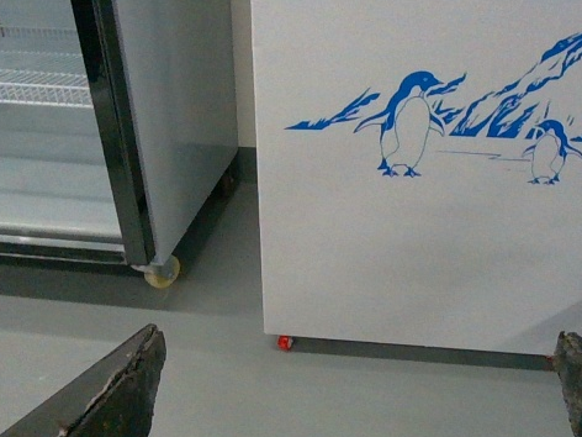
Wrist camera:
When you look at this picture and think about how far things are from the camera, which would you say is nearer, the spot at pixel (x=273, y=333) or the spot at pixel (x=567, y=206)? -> The spot at pixel (x=567, y=206).
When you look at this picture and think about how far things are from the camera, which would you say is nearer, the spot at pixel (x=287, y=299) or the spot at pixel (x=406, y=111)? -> The spot at pixel (x=406, y=111).
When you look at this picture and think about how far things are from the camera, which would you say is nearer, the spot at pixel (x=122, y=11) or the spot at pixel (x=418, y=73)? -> The spot at pixel (x=418, y=73).
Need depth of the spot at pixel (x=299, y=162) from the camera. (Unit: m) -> 0.613 m.
